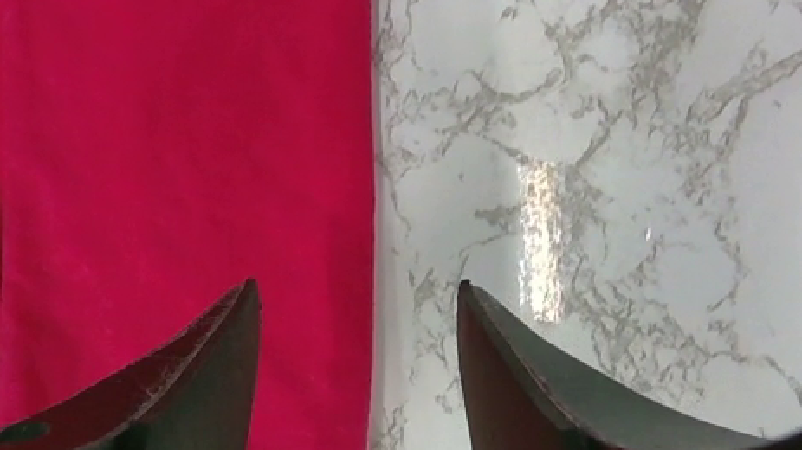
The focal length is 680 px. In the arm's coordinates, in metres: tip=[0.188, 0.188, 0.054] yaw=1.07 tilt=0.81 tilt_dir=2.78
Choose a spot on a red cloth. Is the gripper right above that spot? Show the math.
Red cloth: pixel (94, 83)
Going straight down, the gripper lands at: (379, 272)
Offset right in the image: about -0.081 m
Offset up in the image: about 0.054 m
Image right, in the arm's axes = (cos(yaw), sin(yaw)) = (cos(1.07), sin(1.07)) = (0.480, 0.877)
Image up, in the arm's axes = (-sin(yaw), cos(yaw)) = (-0.877, 0.480)
Move = offset right * image right + offset up * image up = -0.081 * (0.480, 0.877) + 0.054 * (-0.877, 0.480) = (-0.086, -0.045) m
New position = tip + move = (0.188, 0.188) + (-0.086, -0.045) = (0.102, 0.143) m
Distance to move = sqrt((-0.086)^2 + (-0.045)^2) = 0.097 m
Lined up (within 0.02 m)? 0.097 >= 0.02, so no
